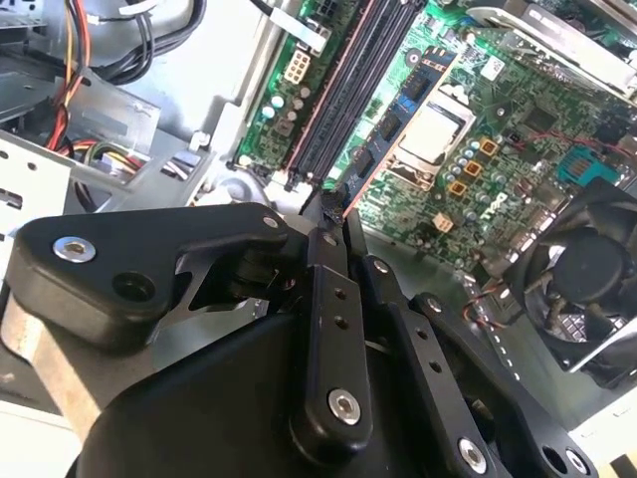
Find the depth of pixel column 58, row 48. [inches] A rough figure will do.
approximately 10 inches
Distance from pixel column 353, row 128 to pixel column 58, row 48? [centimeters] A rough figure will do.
approximately 21 centimeters
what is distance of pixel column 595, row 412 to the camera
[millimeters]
approximately 212 millimeters
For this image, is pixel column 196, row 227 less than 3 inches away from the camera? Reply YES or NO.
NO
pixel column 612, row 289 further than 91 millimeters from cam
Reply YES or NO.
YES
